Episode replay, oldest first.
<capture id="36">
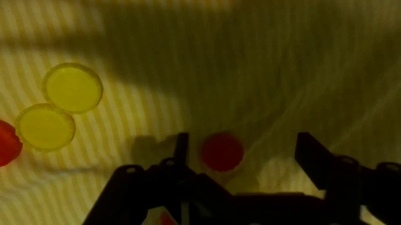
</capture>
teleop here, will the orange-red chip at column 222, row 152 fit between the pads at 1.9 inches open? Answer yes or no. Yes.
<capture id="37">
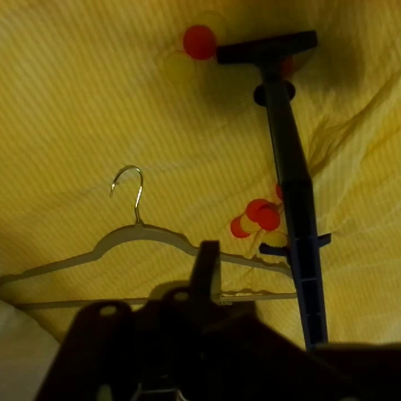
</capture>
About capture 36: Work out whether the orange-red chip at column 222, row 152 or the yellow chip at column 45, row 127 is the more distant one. The orange-red chip is further.
